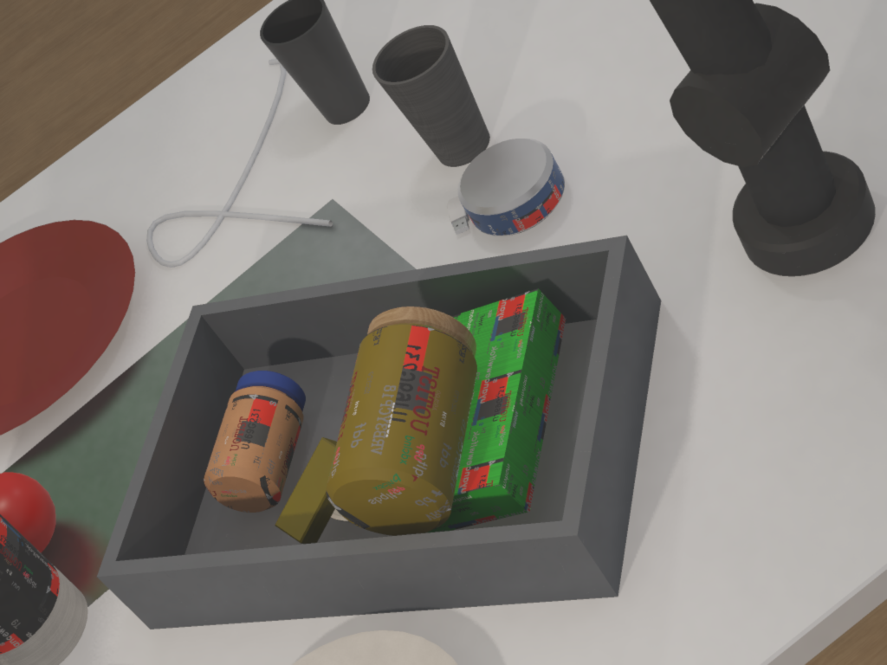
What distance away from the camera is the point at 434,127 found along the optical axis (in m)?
1.53

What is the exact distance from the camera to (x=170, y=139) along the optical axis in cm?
178.6

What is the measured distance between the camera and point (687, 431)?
126.6cm

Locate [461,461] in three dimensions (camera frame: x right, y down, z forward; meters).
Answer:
(0.012, 0.091, 1.261)

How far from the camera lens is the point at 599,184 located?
1472 millimetres

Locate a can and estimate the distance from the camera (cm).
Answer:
[511,187], 146.2 cm

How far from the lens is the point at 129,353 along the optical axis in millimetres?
1594

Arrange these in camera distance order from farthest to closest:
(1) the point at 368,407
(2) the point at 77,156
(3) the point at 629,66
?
1. (2) the point at 77,156
2. (3) the point at 629,66
3. (1) the point at 368,407

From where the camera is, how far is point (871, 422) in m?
1.20

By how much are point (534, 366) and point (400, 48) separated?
37.3 cm

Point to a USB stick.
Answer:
(457, 216)

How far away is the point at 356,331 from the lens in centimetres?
143.8

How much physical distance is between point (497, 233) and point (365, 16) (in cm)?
40.1

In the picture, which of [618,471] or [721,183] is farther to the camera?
[721,183]

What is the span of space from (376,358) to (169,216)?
20.05 inches

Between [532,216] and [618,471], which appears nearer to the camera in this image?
[618,471]

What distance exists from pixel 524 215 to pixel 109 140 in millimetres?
562

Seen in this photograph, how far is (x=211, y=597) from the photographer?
130.7cm

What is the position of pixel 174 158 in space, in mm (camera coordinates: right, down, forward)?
(-263, -171, 1762)
